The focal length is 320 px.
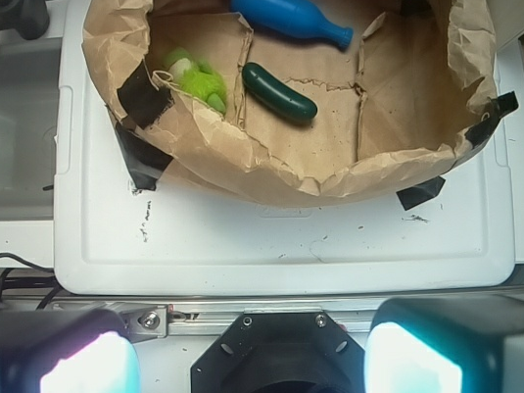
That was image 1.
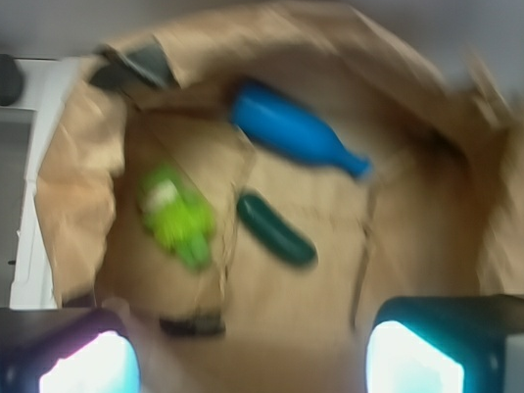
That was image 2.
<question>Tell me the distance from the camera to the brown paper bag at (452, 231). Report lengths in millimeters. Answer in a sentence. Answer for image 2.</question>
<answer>Seen from the camera, the brown paper bag at (452, 231) lies at a depth of 252 millimetres.</answer>
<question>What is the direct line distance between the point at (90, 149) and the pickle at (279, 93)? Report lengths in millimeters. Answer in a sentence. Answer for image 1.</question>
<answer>The actual distance between the point at (90, 149) and the pickle at (279, 93) is close to 180 millimetres.</answer>
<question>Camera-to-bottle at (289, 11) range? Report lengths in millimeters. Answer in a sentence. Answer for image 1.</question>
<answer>From where the picture was taken, the bottle at (289, 11) is about 284 millimetres away.</answer>
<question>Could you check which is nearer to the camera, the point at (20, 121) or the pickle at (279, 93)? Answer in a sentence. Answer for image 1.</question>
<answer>Of the point at (20, 121) and the pickle at (279, 93), the shallower in depth is the pickle at (279, 93).</answer>
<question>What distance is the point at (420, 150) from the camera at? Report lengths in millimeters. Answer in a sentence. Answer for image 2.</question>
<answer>Judging by eye, the point at (420, 150) is 266 millimetres from the camera.</answer>
